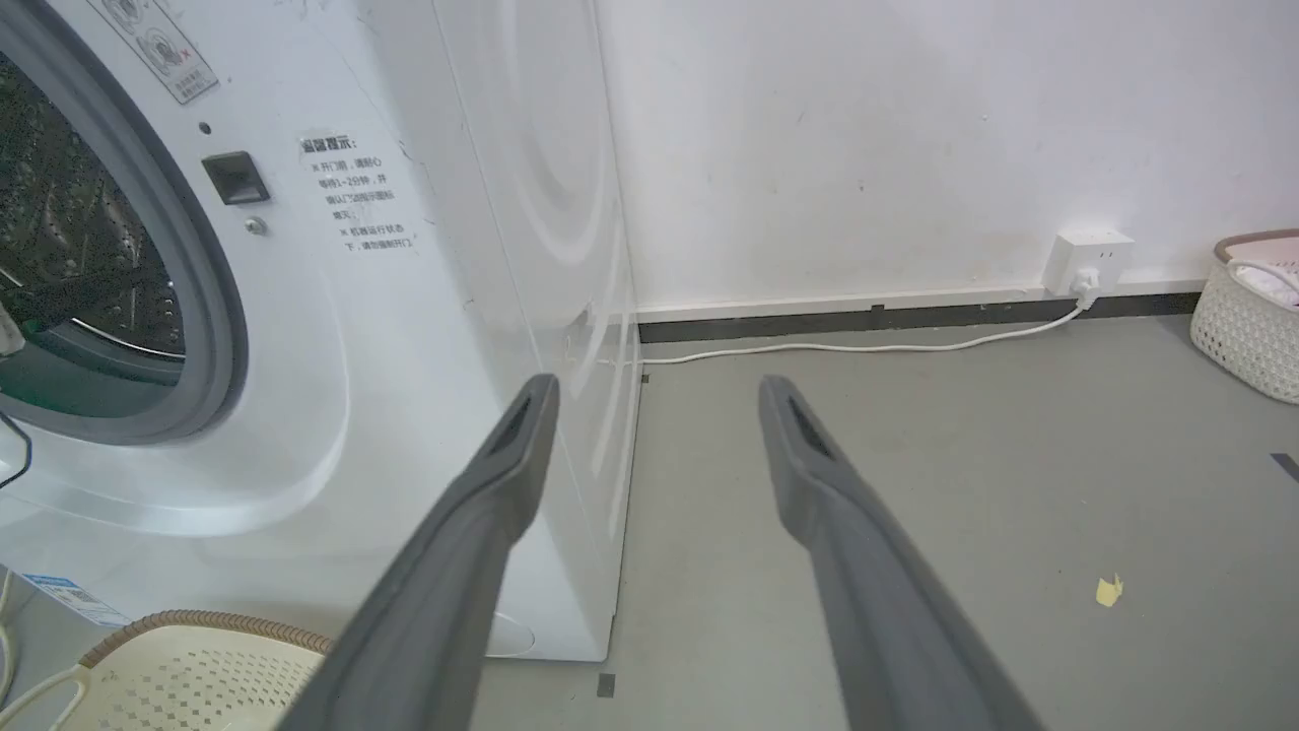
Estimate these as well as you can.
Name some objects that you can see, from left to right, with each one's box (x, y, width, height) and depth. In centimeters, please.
1. white washing machine: [0, 0, 640, 660]; 20.6 cm
2. white plastic laundry basket: [0, 611, 331, 120]; 43.1 cm
3. white power cord: [641, 269, 459, 95]; 72.4 cm
4. white power socket: [1041, 229, 94, 67]; 70.4 cm
5. yellow paper scrap: [1096, 574, 27, 33]; 47.4 cm

